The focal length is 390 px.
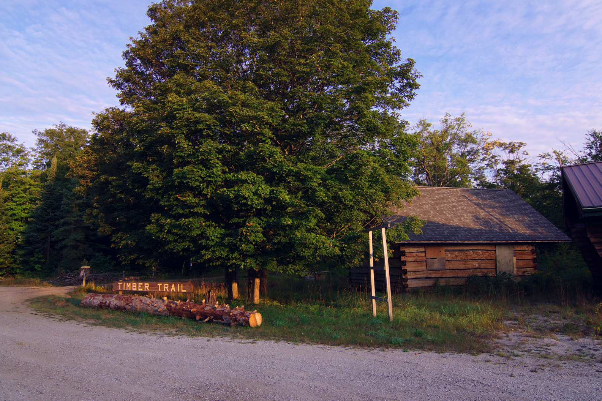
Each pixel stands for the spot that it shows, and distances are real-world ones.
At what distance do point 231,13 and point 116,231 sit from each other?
11.8 metres

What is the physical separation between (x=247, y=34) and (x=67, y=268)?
30665mm

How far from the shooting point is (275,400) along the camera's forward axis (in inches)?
205

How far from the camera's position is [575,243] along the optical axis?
46.2 feet

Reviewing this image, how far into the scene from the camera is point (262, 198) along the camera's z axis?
40.1 feet

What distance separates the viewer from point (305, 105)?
13480 mm

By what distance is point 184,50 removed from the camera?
15934mm

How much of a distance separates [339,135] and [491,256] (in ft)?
31.8

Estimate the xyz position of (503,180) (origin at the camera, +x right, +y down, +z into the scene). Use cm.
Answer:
(1828, -192, 3672)

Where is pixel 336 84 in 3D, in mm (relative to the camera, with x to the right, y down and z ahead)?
(1246, -4156, 13917)

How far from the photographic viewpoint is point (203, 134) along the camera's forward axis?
41.6ft

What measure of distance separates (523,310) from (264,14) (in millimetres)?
13920

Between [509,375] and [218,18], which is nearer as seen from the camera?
[509,375]

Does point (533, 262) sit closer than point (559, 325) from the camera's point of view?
No

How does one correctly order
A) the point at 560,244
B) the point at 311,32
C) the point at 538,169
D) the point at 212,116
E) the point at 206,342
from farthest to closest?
the point at 538,169 → the point at 560,244 → the point at 311,32 → the point at 212,116 → the point at 206,342

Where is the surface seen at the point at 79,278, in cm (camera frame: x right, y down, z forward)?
(-1522, 535, 2670)

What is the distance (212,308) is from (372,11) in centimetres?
1313

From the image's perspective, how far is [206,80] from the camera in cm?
1350

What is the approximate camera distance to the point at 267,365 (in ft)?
22.5

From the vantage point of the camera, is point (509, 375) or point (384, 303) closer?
point (509, 375)

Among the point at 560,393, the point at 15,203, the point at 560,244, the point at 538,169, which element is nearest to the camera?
the point at 560,393

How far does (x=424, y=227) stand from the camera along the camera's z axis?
59.3 ft

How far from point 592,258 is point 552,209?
54.8ft
